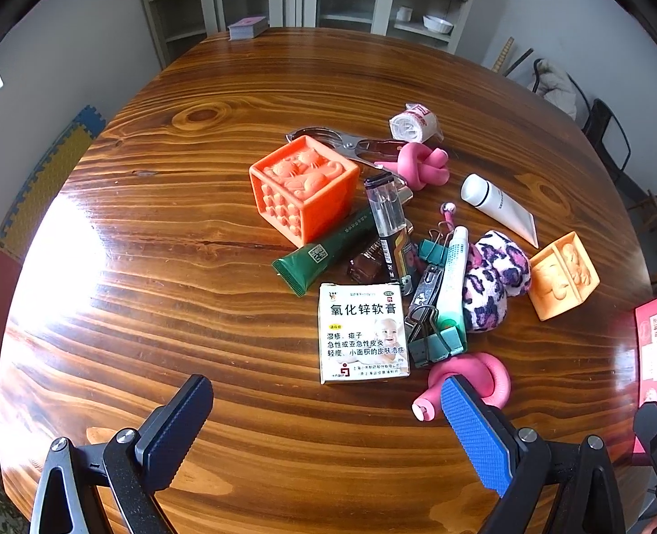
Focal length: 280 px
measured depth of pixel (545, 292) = 18.4 cm
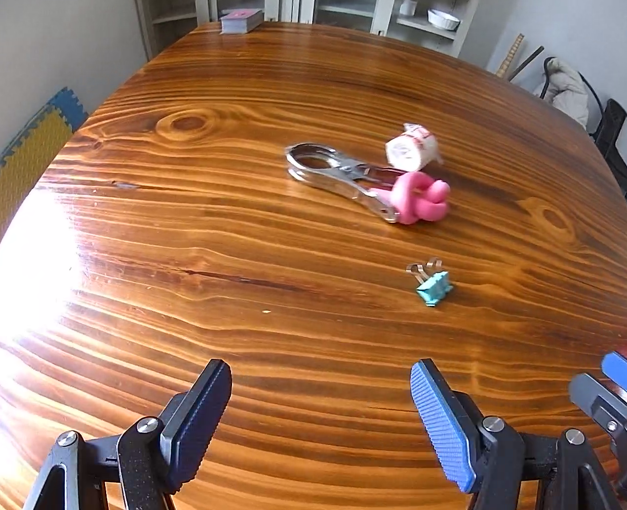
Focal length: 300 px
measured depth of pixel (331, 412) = 17.5 cm
